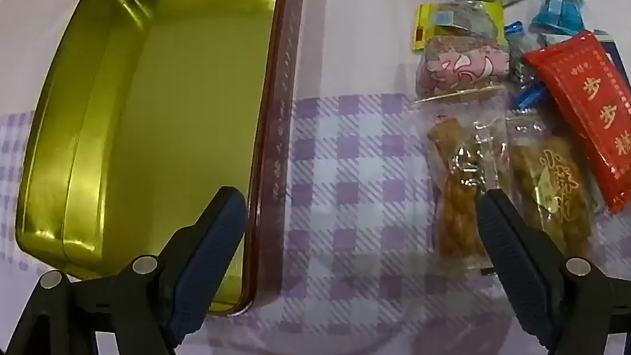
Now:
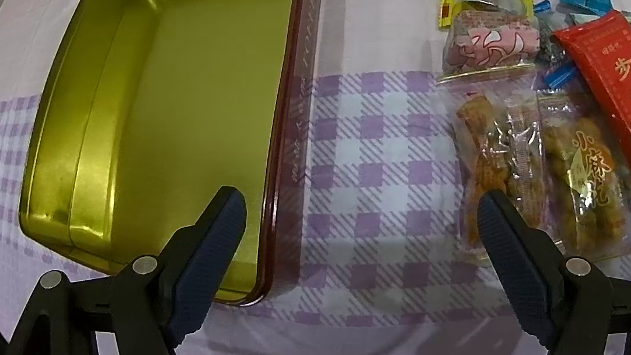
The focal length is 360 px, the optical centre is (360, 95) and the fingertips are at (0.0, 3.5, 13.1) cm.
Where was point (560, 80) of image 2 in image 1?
[529, 100]
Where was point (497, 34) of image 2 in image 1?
[466, 59]
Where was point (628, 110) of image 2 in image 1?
[596, 128]
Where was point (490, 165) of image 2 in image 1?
[458, 184]
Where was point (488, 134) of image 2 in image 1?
[457, 155]
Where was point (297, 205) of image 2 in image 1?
[278, 222]
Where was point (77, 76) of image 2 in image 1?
[68, 94]
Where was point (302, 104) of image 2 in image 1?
[281, 126]
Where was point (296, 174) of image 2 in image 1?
[277, 193]
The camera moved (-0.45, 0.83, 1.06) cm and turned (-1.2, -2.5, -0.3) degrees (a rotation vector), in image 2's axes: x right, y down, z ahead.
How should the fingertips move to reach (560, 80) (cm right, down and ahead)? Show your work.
Match in image 1: (529, 100)
Lens distortion: too large to triangulate
Depth ≈ 19.0 cm
Right of the camera ≈ 11.9 cm
Down from the camera ≈ -0.9 cm
Offset = (right, down, depth) - fingertips = (11.9, -0.9, 19.0) - (0.0, 3.5, 13.1) = (11.9, -4.4, 5.9) cm
Between the fingers? no
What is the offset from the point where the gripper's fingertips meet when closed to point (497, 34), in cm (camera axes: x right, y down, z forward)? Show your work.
Match in image 1: (466, 59)
Lens distortion: too large to triangulate
Depth ≈ 17.8 cm
Right of the camera ≈ 7.2 cm
Down from the camera ≈ -3.2 cm
Offset = (right, down, depth) - fingertips = (7.2, -3.2, 17.8) - (0.0, 3.5, 13.1) = (7.2, -6.7, 4.7) cm
Between the fingers? no
